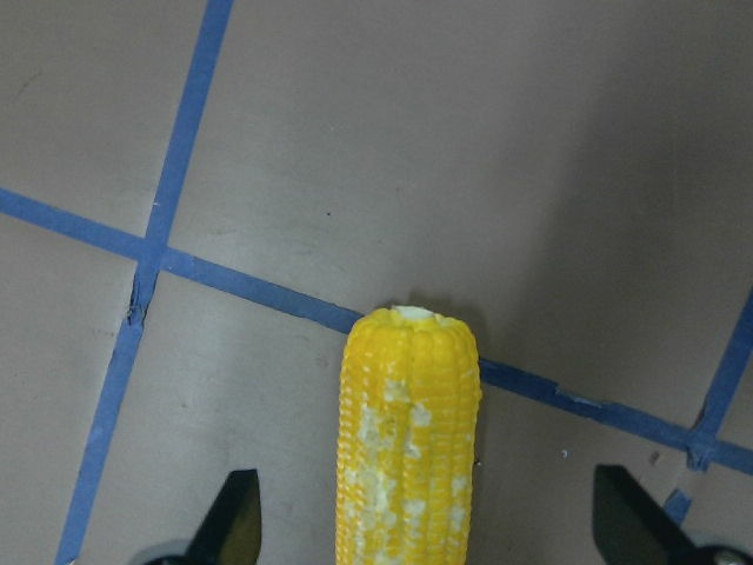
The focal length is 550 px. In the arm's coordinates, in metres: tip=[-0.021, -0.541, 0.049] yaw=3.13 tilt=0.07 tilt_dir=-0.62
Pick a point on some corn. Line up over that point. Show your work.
Corn: pixel (407, 434)
Where the gripper would land: (421, 453)
Error right in the picture ~ -0.004 m
Error up in the picture ~ 0.006 m
Picture right, in the arm's axes = (cos(yaw), sin(yaw)) = (cos(3.13), sin(3.13)) = (-1.000, 0.012)
Picture up, in the arm's axes = (-sin(yaw), cos(yaw)) = (-0.012, -1.000)
Move = error right * picture right + error up * picture up = -0.004 * (-1.000, 0.012) + 0.006 * (-0.012, -1.000) = (0.004, -0.006) m
New position = tip + move = (-0.021, -0.541) + (0.004, -0.006) = (-0.017, -0.547) m
Distance to move = sqrt(0.004**2 + (-0.006)**2) = 0.007 m
Lined up before moving (within 0.02 m)? 0.007 < 0.02, so yes
